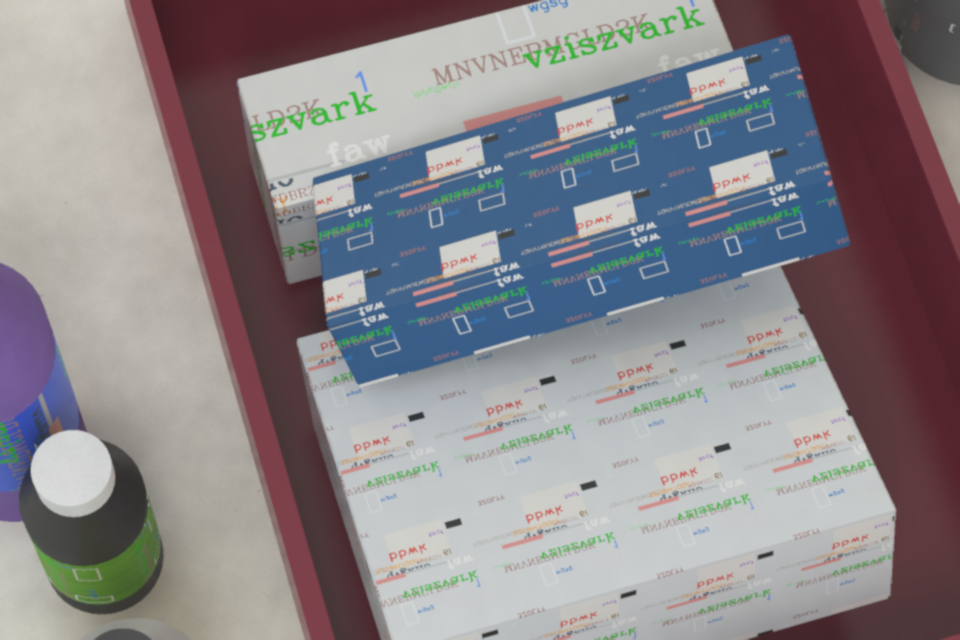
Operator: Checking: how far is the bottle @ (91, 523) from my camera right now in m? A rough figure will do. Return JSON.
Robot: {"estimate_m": 1.08}
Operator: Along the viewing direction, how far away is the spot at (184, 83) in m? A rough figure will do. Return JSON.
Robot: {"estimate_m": 1.25}
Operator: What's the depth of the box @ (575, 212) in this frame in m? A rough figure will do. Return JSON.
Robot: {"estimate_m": 1.10}
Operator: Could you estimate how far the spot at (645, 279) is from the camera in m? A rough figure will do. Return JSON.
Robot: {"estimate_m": 1.10}
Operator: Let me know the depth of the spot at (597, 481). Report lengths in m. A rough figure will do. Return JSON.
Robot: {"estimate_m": 1.09}
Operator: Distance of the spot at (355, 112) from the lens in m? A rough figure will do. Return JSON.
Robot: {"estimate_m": 1.17}
